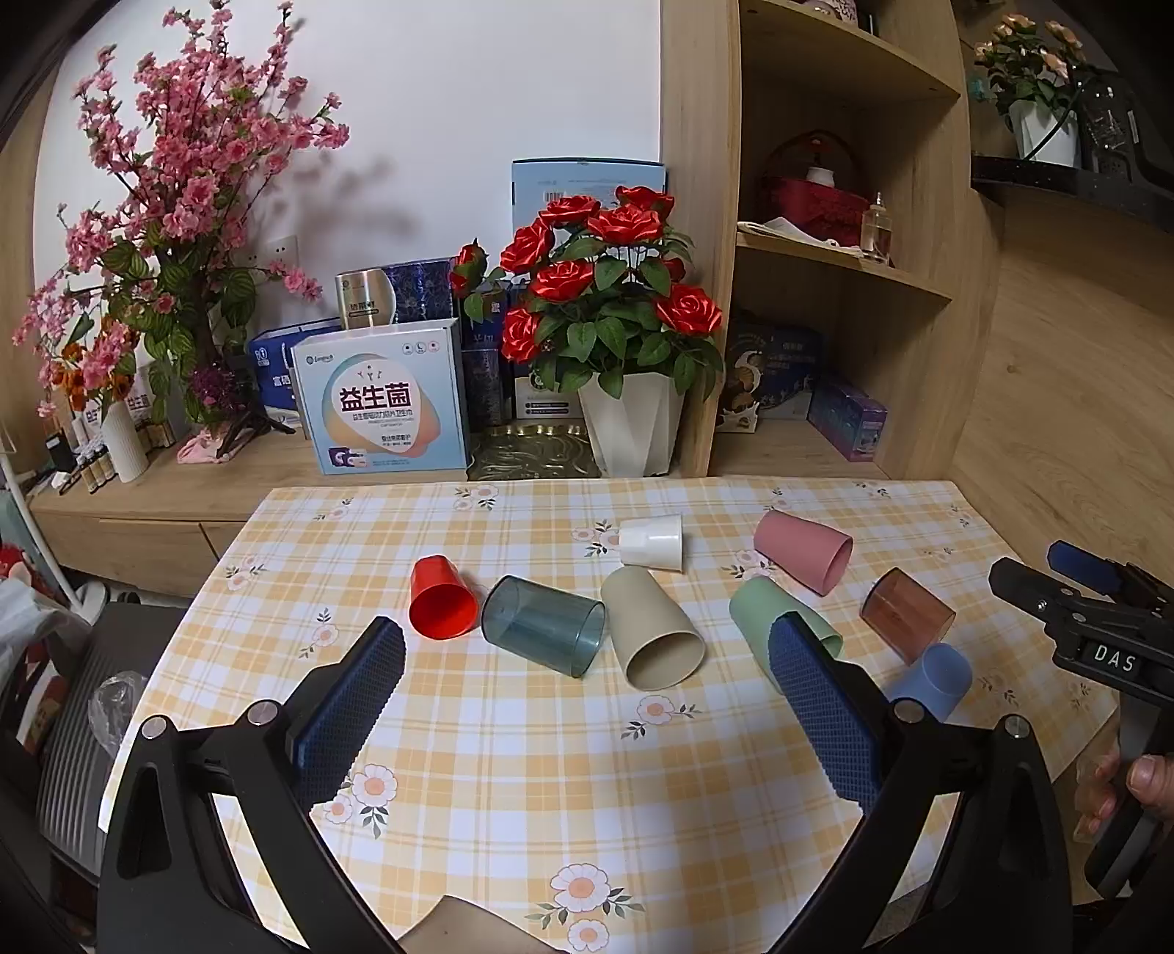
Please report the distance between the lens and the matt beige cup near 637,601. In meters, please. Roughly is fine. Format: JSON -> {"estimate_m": 0.37}
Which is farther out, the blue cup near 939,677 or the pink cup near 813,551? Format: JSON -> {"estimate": "pink cup"}
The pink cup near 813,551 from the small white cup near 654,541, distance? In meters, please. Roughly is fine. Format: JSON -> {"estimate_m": 0.17}
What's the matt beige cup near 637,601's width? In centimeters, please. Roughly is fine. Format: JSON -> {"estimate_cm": 6}
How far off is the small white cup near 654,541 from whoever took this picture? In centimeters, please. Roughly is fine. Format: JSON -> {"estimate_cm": 46}
